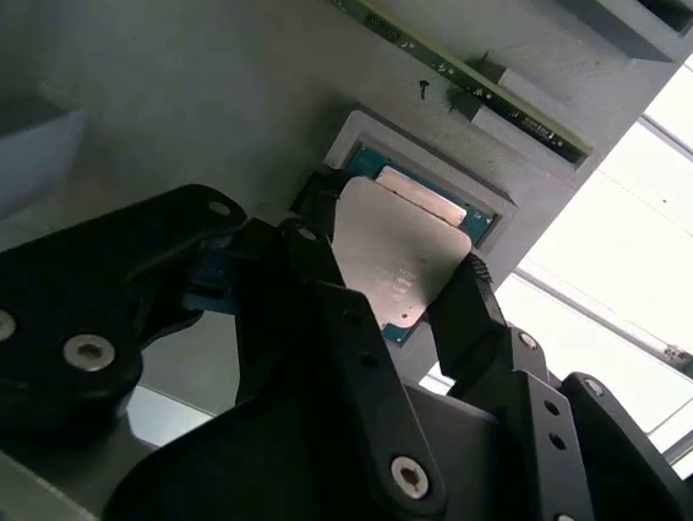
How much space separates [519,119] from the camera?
12.2 cm

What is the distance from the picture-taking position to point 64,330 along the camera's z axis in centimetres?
6.6

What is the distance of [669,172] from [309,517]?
0.157m

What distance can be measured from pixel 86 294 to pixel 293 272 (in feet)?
0.125

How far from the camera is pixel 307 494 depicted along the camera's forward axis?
6.6cm

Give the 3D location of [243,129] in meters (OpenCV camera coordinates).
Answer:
(-0.031, -0.039, 0.145)

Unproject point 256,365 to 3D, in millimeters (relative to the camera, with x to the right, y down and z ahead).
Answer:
(-18, 21, 98)

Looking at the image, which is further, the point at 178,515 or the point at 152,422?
the point at 152,422

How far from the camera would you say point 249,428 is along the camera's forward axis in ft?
0.234

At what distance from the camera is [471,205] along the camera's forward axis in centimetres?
14.2

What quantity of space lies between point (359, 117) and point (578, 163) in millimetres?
58

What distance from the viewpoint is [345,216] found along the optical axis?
0.141m

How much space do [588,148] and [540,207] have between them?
3.5 cm

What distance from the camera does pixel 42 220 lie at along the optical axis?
0.160m

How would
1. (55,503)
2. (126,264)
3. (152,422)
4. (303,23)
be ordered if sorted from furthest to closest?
1. (152,422)
2. (303,23)
3. (126,264)
4. (55,503)

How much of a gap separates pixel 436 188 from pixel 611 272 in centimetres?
8.0

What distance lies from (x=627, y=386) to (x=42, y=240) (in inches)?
8.25

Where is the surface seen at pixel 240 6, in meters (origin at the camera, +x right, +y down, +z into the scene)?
(-0.028, -0.068, 0.131)

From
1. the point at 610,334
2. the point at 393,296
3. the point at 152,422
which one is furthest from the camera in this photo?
the point at 152,422

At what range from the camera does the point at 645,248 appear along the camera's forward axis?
0.547 ft

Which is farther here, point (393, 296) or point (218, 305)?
point (393, 296)

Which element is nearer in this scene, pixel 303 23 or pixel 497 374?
pixel 497 374

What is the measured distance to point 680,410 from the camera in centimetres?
20.0
